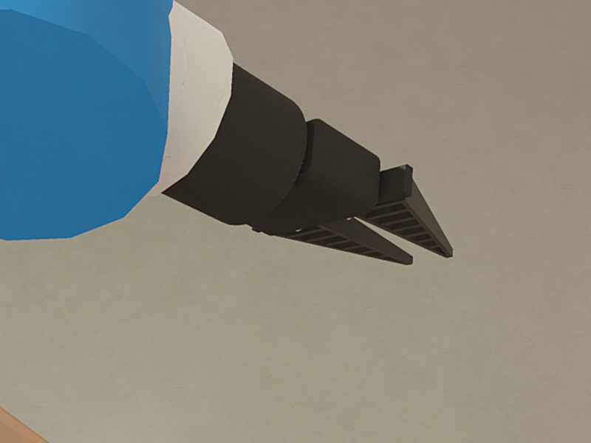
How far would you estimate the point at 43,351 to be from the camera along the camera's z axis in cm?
187.4

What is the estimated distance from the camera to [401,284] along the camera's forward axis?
2.00 meters

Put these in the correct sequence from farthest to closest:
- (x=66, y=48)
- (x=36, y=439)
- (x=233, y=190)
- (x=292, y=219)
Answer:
(x=36, y=439), (x=292, y=219), (x=233, y=190), (x=66, y=48)

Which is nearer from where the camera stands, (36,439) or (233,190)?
(233,190)

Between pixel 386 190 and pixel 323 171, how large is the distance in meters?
0.04

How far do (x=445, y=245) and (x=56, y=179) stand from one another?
25.4cm

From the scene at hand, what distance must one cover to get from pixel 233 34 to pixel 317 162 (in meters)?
2.21

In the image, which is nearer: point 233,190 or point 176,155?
point 176,155

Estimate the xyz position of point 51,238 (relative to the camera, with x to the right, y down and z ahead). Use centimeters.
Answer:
(-9.5, 0.6, 36.7)

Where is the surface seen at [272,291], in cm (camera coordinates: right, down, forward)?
(-4.8, 14.7, 198.6)

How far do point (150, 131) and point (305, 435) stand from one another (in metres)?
1.50

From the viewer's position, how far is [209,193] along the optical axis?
0.41 meters

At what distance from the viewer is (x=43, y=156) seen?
1.097 ft

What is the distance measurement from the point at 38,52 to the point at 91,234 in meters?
1.82

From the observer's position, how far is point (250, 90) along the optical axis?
40.9cm

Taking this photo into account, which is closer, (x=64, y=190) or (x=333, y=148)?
(x=64, y=190)

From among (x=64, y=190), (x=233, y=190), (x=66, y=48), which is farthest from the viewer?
(x=233, y=190)

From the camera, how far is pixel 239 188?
0.41m

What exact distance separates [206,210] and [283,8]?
231.1 cm

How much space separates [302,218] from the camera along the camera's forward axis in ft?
1.55

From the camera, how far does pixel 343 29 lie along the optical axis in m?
2.60

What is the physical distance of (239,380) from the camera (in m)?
1.84

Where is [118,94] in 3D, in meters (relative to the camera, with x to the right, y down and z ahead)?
(-0.059, -0.043, 0.315)
